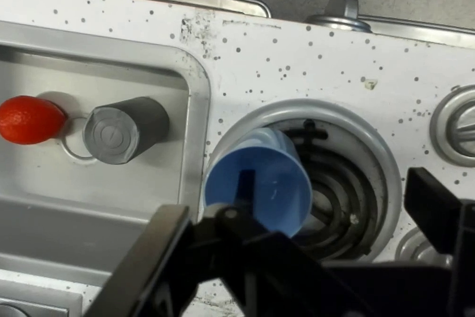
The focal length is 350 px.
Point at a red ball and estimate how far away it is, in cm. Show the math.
Pixel: (30, 120)
Opposite edges: (26, 144), (34, 97)
Size in pixels = sqrt((34 - 26)**2 + (144 - 97)**2) = 48 px
Physical size ~ 3.9 cm
Depth = focal length * physical size / size in pixels = 350 * 3.9 / 48 = 28.4 cm
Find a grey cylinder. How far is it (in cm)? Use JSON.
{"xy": [127, 130], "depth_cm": 24.1}
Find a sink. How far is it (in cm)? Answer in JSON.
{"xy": [199, 118], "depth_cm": 22.7}
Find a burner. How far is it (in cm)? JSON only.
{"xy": [391, 190], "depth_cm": 21.8}
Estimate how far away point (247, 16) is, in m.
0.214
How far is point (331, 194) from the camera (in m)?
0.214
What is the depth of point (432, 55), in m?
0.210
